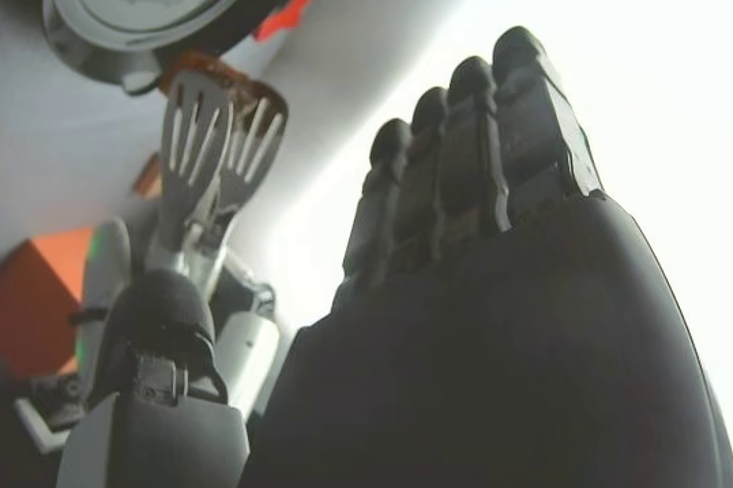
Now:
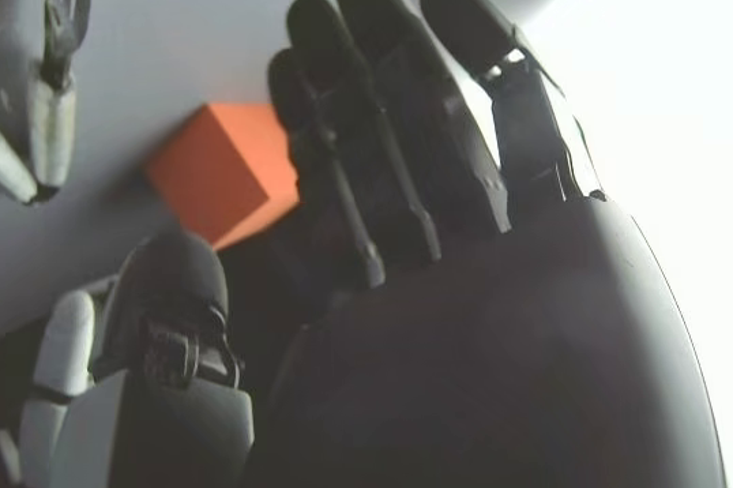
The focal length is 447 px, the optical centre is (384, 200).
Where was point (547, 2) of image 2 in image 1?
[365, 121]
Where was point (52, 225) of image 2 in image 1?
out of view
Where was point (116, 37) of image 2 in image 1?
out of view
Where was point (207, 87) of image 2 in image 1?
[26, 224]
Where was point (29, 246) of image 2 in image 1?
out of view
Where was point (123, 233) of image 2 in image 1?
out of view
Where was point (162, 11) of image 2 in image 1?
out of view
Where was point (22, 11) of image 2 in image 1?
out of view
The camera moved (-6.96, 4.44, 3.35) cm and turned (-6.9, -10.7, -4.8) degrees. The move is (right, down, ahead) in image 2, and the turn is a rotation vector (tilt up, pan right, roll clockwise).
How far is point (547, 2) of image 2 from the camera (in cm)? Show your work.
In image 1: (365, 121)
Lens distortion: small
Corrected for the turn = (365, 121) rotated by (6.9, 10.7, 4.8) degrees = (459, 65)
Shift in x = 459 - 547 = -88 px
Pixels from centre = 459 - 384 = 75 px
Depth = (focal length * move right - pixels from centre * move ahead) / shift = (447 * (-6.96) - 75 * 3.35) / (-88) = (-3111.12 - 251.25) / (-88) = -3362.37 / (-88) = 38.2 cm
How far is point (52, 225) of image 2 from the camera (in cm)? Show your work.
In image 1: out of view, so can't triangulate
Depth by eye: about 42.1 cm
